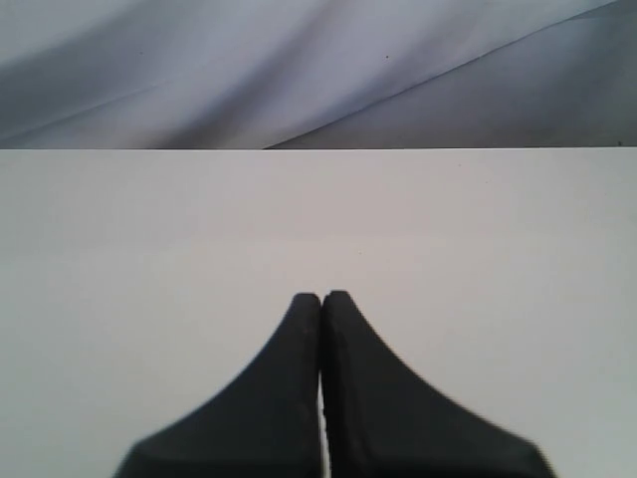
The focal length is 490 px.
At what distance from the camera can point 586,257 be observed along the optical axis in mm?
471

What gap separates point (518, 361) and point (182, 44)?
2.369 ft

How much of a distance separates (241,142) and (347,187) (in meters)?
0.422

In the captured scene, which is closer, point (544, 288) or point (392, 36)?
point (544, 288)

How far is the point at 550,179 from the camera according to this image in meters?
0.613

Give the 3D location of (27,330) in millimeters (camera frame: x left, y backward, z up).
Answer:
(222, -380, -87)

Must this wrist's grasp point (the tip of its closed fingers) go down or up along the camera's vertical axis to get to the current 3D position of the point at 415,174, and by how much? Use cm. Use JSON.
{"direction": "up", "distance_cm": 8.6}

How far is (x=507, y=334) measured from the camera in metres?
0.381

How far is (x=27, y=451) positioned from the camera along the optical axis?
293 mm

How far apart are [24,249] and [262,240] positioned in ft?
0.736

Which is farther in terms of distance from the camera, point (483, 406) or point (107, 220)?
point (107, 220)

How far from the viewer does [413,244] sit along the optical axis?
48.6 cm

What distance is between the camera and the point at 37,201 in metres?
0.551

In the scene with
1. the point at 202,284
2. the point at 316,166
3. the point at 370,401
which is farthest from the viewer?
the point at 316,166

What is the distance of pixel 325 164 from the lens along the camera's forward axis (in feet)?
2.126

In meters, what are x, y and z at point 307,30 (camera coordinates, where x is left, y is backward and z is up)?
(0.017, -0.843, 0.319)

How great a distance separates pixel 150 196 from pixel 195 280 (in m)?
0.173

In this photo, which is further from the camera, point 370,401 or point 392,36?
point 392,36

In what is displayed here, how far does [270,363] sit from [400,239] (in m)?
0.422

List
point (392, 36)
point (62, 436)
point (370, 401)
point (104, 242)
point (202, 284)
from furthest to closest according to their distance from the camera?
point (392, 36), point (104, 242), point (202, 284), point (62, 436), point (370, 401)

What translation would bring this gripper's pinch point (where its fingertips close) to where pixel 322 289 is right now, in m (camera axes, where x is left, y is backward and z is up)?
(-0.004, -0.304, -0.031)

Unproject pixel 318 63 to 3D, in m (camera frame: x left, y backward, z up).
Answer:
(-0.002, -0.879, 0.275)

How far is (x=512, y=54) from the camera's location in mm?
899

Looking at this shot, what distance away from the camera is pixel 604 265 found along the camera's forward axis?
0.460 meters

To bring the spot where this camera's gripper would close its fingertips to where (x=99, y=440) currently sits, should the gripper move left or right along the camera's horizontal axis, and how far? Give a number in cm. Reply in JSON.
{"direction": "left", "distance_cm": 13.4}

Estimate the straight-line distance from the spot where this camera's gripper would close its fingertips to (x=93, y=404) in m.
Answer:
0.266

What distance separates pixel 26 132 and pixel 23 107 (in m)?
0.053
